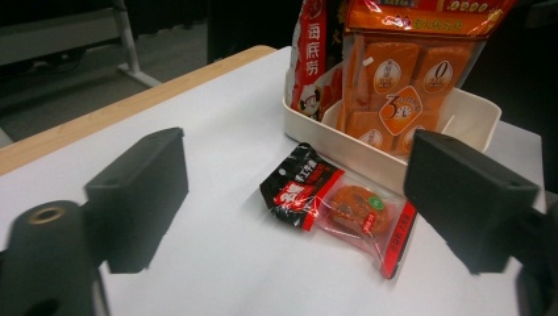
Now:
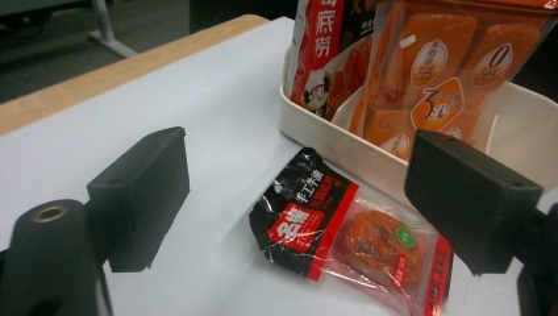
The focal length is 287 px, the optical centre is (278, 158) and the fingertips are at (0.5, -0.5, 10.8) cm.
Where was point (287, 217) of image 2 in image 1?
[288, 190]
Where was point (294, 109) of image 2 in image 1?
[293, 115]
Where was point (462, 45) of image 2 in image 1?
[410, 62]
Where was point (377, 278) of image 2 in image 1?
[351, 226]
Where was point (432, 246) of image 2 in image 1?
[399, 212]
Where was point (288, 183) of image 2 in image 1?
[289, 168]
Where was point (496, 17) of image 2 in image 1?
[433, 43]
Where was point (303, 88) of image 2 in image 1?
[299, 98]
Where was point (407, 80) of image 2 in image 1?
[372, 89]
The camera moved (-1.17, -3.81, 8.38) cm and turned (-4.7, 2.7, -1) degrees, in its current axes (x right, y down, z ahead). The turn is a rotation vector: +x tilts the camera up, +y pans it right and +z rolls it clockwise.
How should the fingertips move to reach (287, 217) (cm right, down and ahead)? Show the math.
Match in image 1: (288, 190)
Lens distortion: small
With the camera's turn undone = (288, 190) rotated by (4.7, -2.7, 1) degrees = (274, 166)
Shift in y = 166 - 217 = -51 px
Pixels from centre = 166 - 158 = 8 px
Depth = (focal length · move down - pixels from centre · move ahead) / shift = (287 · (-3.81) - 8 · 8.38) / (-51) = (-1093.47 - 67.04) / (-51) = -1160.51 / (-51) = 22.8 cm
Right of the camera = (x - centre x) · depth / focal length = (287 - 278) · 22.8 / 287 = 0.7 cm
Down from the camera = (y - centre y) · depth / focal length = (217 - 158) · 22.8 / 287 = 4.7 cm
From the fingertips = (right, down, depth) - fingertips = (0.7, 4.7, 22.8) - (0.5, -0.5, 10.8) = (0.2, 5.2, 12.0) cm
If I closed now, would that point be between the fingertips? no
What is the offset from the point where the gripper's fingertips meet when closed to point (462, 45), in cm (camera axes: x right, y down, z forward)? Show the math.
Match in image 1: (410, 62)
Lens distortion: small
With the camera's turn undone = (410, 62) rotated by (4.7, -2.7, 1) degrees = (400, 40)
Shift in x = 400 - 462 = -62 px
Pixels from centre = 400 - 278 = 122 px
Depth = (focal length · move right - pixels from centre · move ahead) / shift = (287 · (-1.17) - 122 · 8.38) / (-62) = (-335.79 - 1022.36) / (-62) = -1358.15 / (-62) = 21.9 cm
Right of the camera ≈ 14.2 cm
Down from the camera ≈ -8.7 cm
From the fingertips = (right, down, depth) - fingertips = (14.2, -8.7, 21.9) - (0.5, -0.5, 10.8) = (13.7, -8.2, 11.1) cm
If I closed now, would that point be between the fingertips? no
